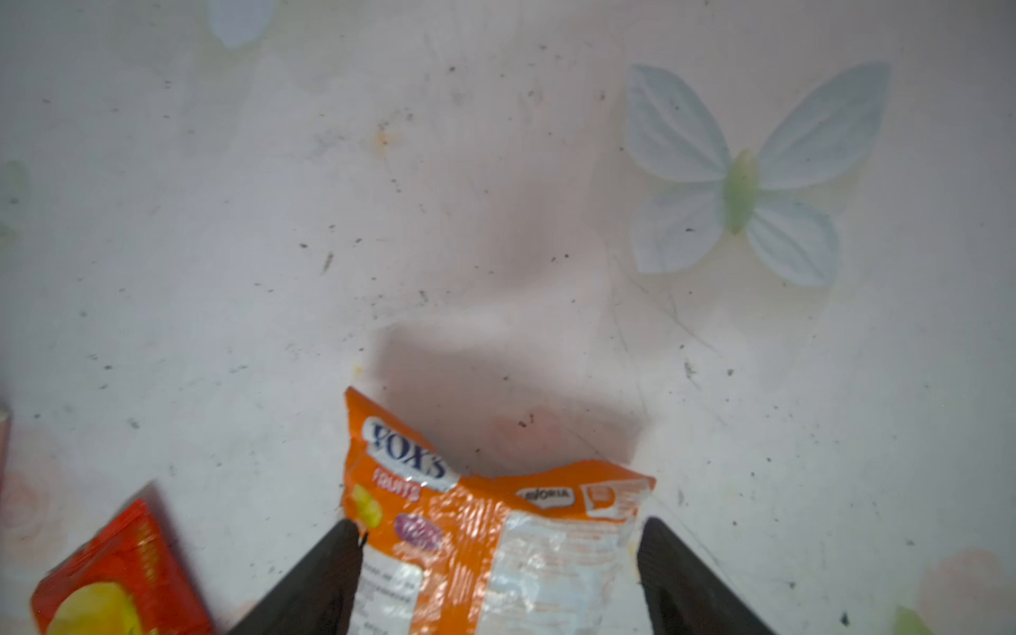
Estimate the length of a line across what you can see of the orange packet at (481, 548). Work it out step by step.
True size ≈ 10.5 cm
Opposite edges: (344, 509), (610, 586)
Apparent size = √((610 - 344)² + (586 - 509)²) = 277 px
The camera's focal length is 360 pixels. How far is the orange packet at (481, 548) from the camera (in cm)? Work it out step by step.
Distance from the camera = focal length × true size / apparent size = 360 × 10.5 / 277 = 13.6 cm
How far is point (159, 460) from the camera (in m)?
0.187
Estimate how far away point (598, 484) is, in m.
0.136
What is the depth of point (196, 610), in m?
0.184
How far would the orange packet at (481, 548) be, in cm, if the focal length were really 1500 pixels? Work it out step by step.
Distance from the camera = focal length × true size / apparent size = 1500 × 10.5 / 277 = 56.9 cm
